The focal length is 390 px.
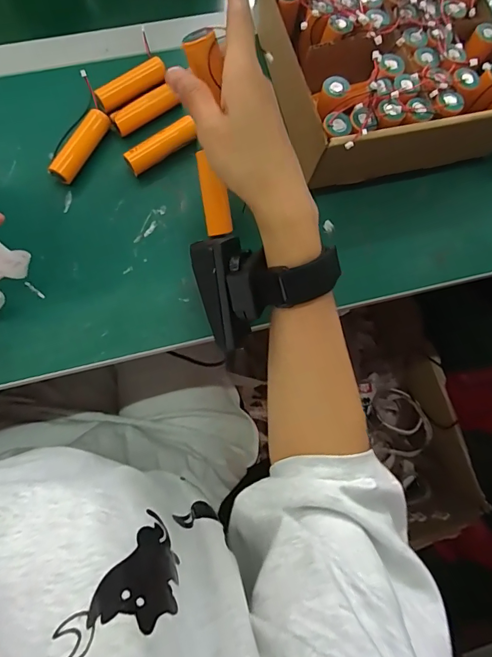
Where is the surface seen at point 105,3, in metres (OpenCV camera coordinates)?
(-0.169, -0.392, 0.403)

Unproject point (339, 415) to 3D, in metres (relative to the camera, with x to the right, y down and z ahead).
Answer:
(0.058, 0.051, 0.267)

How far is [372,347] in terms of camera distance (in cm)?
89.6

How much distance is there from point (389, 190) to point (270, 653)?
13.20 inches

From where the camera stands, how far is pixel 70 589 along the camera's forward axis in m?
0.194

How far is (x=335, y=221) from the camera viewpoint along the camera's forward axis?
13.73 inches

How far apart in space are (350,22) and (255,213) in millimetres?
206

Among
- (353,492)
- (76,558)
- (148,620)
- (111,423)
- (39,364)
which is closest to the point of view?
(148,620)

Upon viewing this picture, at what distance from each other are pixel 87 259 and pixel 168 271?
71 mm

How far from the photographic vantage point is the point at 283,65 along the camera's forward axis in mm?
429

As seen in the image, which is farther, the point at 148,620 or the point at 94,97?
the point at 94,97

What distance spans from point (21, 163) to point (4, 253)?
0.150 metres

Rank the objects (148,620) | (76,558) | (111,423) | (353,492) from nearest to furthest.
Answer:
(148,620)
(76,558)
(353,492)
(111,423)

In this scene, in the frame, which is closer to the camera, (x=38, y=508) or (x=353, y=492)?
(x=38, y=508)

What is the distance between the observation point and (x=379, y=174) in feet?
1.164

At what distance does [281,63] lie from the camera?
1.400 ft

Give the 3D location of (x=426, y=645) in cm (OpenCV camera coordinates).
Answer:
(8.9, 15.5, 23.5)

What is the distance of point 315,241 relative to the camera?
232 millimetres

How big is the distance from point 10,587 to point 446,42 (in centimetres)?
46.1

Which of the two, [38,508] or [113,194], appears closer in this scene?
[38,508]

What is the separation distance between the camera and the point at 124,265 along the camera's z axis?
1.070ft

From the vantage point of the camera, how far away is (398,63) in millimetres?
295

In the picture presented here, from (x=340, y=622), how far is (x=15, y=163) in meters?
0.392
